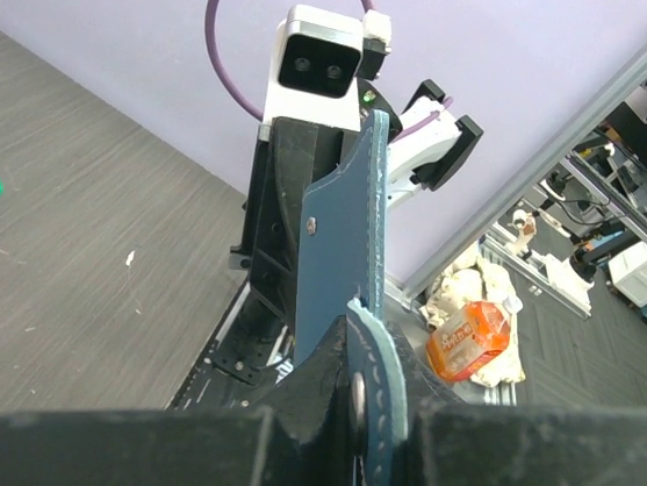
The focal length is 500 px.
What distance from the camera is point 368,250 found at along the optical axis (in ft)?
0.44

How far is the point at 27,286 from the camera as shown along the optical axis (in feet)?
2.05

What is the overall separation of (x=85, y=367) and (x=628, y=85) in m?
0.83

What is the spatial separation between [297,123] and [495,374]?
2.725 feet

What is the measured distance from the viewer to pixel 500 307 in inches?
34.35

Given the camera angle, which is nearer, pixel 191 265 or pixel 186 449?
pixel 186 449

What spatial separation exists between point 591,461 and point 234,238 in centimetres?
86.0

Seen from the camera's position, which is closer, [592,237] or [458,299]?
[458,299]

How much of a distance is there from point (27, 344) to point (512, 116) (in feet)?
2.45

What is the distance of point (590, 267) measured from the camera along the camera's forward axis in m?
1.41

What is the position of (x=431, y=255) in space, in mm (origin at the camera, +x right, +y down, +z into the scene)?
(216, 25, 984)

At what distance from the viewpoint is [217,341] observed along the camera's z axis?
2.350ft

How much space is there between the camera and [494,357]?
85.8 centimetres

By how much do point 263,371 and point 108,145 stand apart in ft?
1.50

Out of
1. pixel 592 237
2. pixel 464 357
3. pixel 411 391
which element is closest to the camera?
pixel 411 391

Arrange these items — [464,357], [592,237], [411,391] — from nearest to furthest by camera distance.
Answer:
[411,391]
[464,357]
[592,237]

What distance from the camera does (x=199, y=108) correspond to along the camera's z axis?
924 mm

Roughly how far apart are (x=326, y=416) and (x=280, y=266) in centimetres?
21.0

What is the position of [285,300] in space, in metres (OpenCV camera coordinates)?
(-0.020, 0.031, 0.275)

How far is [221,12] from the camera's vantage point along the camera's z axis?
2.702 ft

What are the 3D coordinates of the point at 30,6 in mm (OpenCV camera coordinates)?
(-487, -395, 895)

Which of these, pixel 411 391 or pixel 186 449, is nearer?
pixel 186 449

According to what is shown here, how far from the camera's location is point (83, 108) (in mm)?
891
